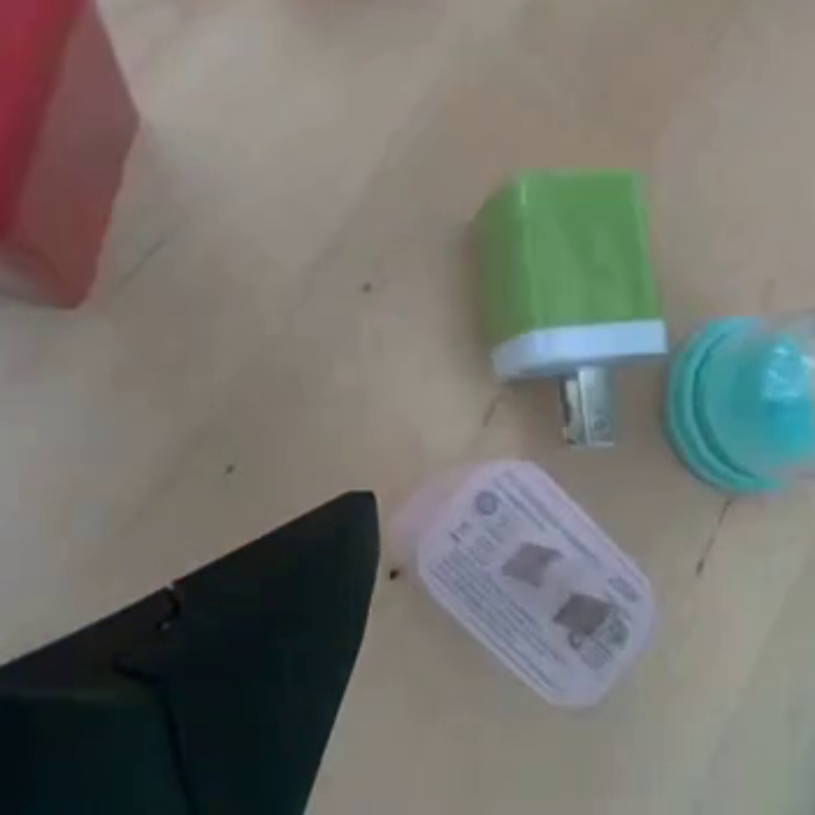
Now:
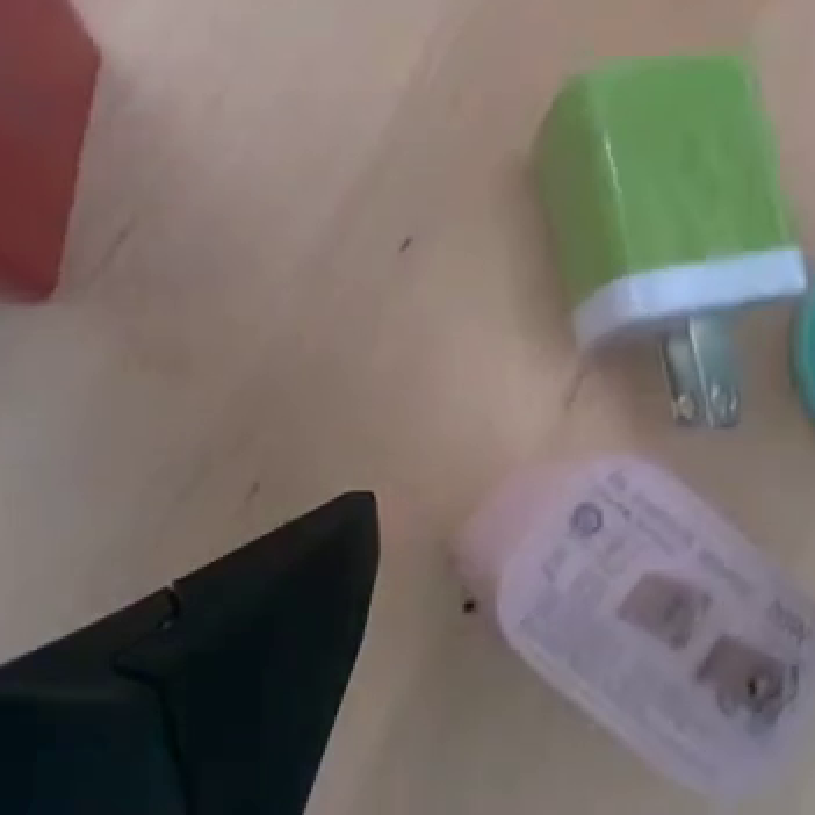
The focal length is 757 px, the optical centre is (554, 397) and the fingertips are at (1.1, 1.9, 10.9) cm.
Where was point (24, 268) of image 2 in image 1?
[67, 282]
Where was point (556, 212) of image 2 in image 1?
[485, 274]
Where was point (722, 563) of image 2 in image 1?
[579, 542]
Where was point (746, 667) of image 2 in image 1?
[590, 615]
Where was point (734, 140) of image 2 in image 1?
[621, 239]
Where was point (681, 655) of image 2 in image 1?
[544, 603]
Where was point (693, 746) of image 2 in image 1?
[550, 669]
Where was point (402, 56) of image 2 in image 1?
[376, 142]
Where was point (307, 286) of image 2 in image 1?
[286, 315]
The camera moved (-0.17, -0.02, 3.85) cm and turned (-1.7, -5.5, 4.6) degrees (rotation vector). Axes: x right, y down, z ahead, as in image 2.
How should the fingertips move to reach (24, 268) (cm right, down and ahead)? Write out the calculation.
In image 1: (67, 282)
Lens distortion: small
With the camera's turn undone = (67, 282) rotated by (1.7, 5.5, -4.6) degrees = (154, 301)
Parallax in x = 154 - 24 = 130 px
Pixels from centre = 154 - 554 = -400 px
Depth = (focal length · move right - pixels from centre · move ahead) / parallax = (757 · (-0.17) - (-400) · 3.85) / 130 = (-128.69 - (-1540)) / 130 = 1411.31 / 130 = 10.9 cm
Right of the camera ≈ -7.8 cm
Down from the camera ≈ -1.9 cm
Offset = (right, down, depth) - fingertips = (-7.8, -1.9, 10.9) - (1.1, 1.9, 10.9) = (-8.9, -3.8, 0.0) cm
Between the fingers? no
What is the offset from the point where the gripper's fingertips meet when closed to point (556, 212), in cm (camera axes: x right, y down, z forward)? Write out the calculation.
In image 1: (485, 274)
Lens distortion: small
With the camera's turn undone = (485, 274) rotated by (1.7, 5.5, -4.6) degrees = (547, 255)
Parallax in y = 255 - 212 = 43 px
Pixels from centre = 255 - 397 = -142 px
Depth = (focal length · move down - pixels from centre · move ahead) / parallax = (757 · (-0.02) - (-142) · 3.85) / 43 = (-15.14 - (-546.7)) / 43 = 531.56 / 43 = 12.4 cm
Right of the camera = (x - centre x) · depth / focal length = (556 - 554) · 12.4 / 757 = 0.0 cm
Down from the camera = (y - centre y) · depth / focal length = (212 - 397) · 12.4 / 757 = -3.0 cm
Offset = (right, down, depth) - fingertips = (0.0, -3.0, 12.4) - (1.1, 1.9, 10.9) = (-1.1, -4.9, 1.5) cm
Between the fingers? no
